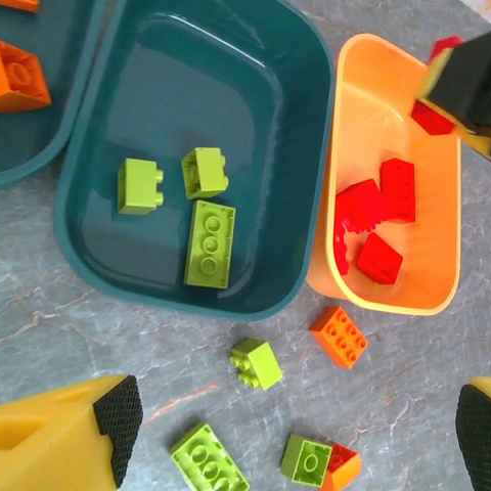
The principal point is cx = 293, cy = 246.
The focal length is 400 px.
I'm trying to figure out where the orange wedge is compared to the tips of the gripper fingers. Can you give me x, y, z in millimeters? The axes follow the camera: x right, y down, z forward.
[42, 152, 239]

